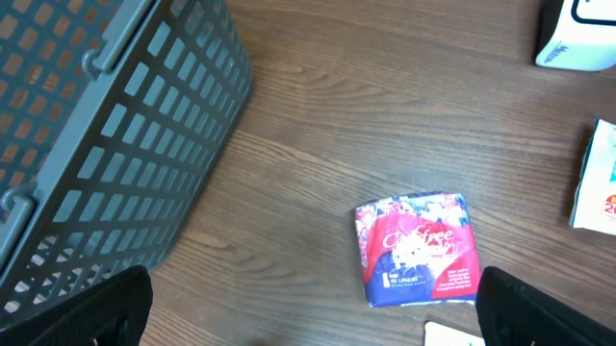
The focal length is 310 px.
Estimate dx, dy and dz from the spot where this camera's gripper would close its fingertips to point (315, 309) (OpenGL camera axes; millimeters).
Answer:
(9, -149, -322)

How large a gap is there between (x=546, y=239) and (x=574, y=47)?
0.237m

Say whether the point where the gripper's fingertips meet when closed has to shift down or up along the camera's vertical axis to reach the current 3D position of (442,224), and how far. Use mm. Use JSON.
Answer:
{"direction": "down", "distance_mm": 24}

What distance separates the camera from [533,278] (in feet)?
1.256

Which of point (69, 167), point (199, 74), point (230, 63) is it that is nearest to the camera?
point (69, 167)

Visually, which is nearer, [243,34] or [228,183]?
[228,183]

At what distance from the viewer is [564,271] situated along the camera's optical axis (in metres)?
0.378

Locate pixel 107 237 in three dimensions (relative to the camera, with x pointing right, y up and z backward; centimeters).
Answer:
(-19.0, -6.1, -29.2)

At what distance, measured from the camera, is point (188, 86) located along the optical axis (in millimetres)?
303

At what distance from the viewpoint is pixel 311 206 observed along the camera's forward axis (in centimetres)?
44.0

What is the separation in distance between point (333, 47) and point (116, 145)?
33.9 cm

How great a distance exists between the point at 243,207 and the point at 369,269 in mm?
201

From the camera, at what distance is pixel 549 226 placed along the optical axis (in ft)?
1.276

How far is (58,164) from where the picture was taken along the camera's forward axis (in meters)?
0.196

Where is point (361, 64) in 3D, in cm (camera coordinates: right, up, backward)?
(7.8, 16.1, -46.2)

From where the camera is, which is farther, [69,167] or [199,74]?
[199,74]

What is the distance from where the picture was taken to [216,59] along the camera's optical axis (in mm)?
327

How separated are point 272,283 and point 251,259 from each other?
0.147 ft

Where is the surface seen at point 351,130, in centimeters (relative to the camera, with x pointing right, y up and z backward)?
(6.1, 6.2, -44.9)

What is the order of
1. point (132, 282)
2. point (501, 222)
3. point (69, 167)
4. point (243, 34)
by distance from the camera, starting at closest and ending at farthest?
1. point (132, 282)
2. point (69, 167)
3. point (501, 222)
4. point (243, 34)

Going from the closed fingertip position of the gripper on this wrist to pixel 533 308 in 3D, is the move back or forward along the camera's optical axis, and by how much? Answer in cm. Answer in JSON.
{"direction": "back", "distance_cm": 2.7}

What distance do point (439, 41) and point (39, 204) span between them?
48.7 cm

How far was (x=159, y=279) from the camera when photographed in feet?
1.509

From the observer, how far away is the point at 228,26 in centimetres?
32.9

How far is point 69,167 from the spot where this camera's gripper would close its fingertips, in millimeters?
192

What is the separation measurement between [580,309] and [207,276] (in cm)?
47.8
